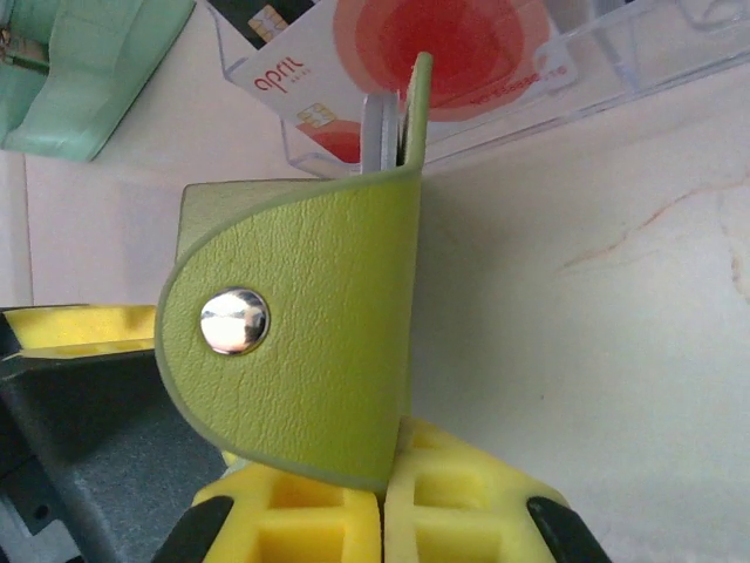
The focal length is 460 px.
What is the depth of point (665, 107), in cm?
10.7
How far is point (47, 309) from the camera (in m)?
0.201
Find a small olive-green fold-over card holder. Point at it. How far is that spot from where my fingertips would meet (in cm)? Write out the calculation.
Where the fingertips would meet: pixel (379, 446), depth ≈ 9.4 cm
Small olive-green fold-over card holder: pixel (308, 404), depth ≈ 6.4 cm
Forward = object depth - fingertip depth = 6.4 - 9.4 = -3.0 cm
Right of the fingertips ≈ -1.0 cm
Down from the fingertips ≈ -1.7 cm
Straight-line distance = √(forward² + right² + down²) = √((-3.0)² + (-1.0)² + (-1.7)²) = 3.6 cm
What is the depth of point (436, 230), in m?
0.151
